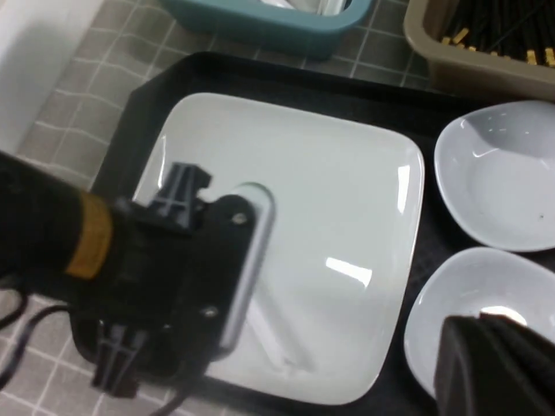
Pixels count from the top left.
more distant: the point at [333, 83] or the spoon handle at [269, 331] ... The point at [333, 83]
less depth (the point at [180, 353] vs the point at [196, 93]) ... The point at [180, 353]
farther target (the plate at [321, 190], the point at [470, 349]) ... The plate at [321, 190]
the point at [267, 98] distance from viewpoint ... 49.6 cm
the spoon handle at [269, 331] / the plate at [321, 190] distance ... 12.7 cm
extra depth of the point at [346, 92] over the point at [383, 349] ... 9.6 cm
